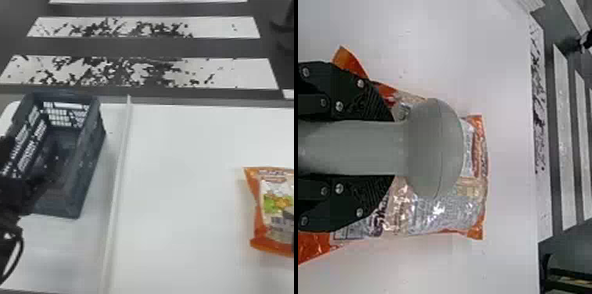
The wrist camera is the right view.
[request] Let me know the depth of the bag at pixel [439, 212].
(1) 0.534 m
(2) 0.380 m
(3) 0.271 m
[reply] 3
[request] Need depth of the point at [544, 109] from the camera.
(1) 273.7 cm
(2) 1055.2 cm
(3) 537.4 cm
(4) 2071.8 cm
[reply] 1
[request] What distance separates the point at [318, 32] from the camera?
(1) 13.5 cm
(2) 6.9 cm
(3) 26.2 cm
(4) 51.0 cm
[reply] 3
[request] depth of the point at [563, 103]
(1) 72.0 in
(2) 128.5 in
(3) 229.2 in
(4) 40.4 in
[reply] 2
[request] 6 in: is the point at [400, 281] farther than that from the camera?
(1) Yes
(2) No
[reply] 1
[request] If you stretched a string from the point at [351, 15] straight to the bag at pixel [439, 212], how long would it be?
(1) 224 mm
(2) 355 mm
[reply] 1
